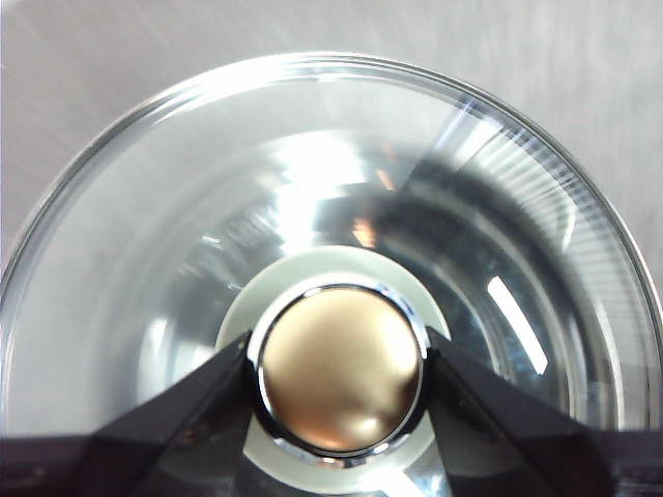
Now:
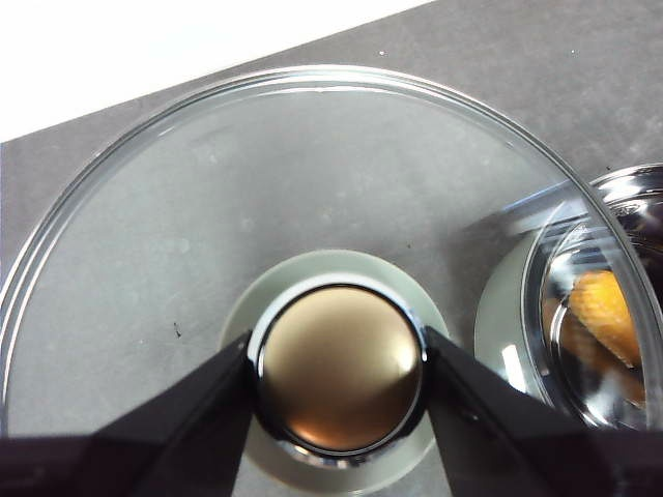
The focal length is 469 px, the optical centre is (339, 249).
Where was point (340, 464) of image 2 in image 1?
moved
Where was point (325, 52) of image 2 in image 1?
out of view
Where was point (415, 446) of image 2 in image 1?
moved
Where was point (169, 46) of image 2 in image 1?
out of view
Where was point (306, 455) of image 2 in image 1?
moved
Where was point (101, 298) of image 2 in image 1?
out of view
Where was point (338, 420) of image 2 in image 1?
moved
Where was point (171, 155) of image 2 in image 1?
out of view
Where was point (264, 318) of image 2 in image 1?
moved
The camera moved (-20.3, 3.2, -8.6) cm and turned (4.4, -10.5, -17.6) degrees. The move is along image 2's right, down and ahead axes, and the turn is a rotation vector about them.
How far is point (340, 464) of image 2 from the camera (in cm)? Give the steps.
Same point in image 1: it moved, so can't triangulate
Depth ≈ 10.3 cm
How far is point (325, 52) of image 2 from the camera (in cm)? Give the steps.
Same point in image 1: out of view, so can't triangulate
Depth ≈ 57.1 cm
